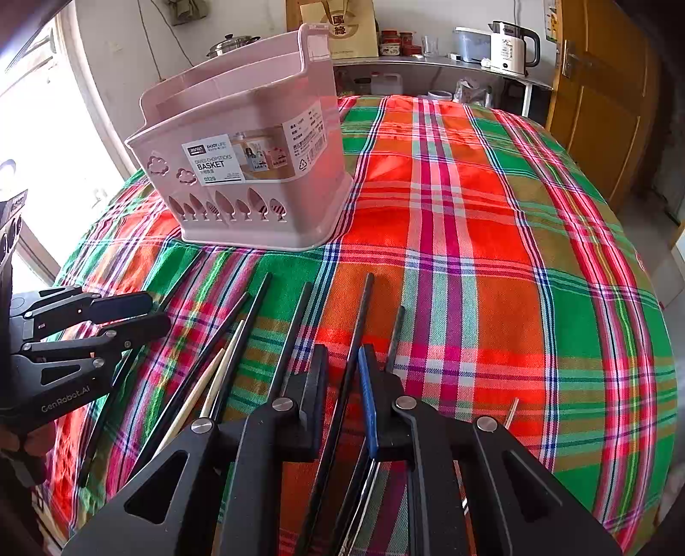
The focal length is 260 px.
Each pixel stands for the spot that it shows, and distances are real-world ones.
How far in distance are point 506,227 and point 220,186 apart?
199mm

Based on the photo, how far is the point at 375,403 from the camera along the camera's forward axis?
0.080m

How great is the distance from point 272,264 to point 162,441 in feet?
0.444

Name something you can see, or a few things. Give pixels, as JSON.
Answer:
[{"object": "kettle", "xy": [509, 46]}, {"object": "wooden door", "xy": [600, 99]}]

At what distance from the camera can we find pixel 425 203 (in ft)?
0.602

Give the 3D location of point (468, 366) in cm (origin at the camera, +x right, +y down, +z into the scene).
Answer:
(6.2, 3.9, 11.4)

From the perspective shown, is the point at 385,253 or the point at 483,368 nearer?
the point at 483,368

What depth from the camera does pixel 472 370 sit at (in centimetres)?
11.2

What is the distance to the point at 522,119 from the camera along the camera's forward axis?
30.1cm

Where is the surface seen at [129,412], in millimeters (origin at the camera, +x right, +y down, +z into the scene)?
(-142, 84, 119)

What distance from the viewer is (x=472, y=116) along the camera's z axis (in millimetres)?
302

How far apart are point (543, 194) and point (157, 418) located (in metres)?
0.347

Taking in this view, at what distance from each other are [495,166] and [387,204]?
0.138m

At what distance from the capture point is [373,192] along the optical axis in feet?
0.655

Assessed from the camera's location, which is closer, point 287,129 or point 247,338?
point 287,129

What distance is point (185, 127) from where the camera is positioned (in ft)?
0.361

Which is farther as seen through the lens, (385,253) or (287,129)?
(385,253)

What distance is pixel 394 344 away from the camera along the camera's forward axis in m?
0.128
